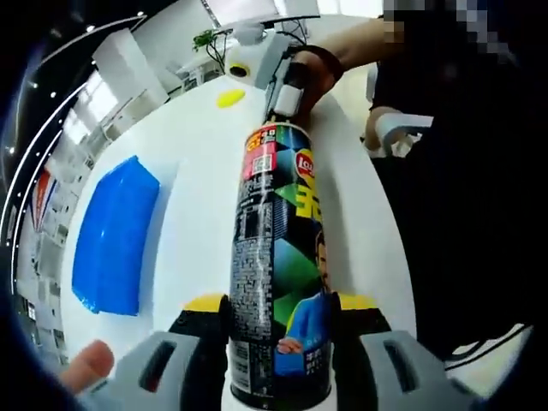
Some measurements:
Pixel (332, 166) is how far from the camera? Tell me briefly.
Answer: 196 mm or so.
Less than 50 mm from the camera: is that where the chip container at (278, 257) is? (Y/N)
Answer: N
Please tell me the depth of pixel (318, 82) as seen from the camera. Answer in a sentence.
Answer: Pixel (318, 82) sits about 199 mm away.
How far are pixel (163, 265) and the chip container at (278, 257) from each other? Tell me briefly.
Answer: ~180 mm
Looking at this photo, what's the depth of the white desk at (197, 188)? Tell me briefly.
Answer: About 229 mm.
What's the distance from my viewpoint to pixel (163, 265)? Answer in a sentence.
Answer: I'd say 182 mm.
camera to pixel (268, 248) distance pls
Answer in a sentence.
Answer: The depth is 91 mm.
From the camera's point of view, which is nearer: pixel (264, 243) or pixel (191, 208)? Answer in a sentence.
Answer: The nearer one is pixel (264, 243).
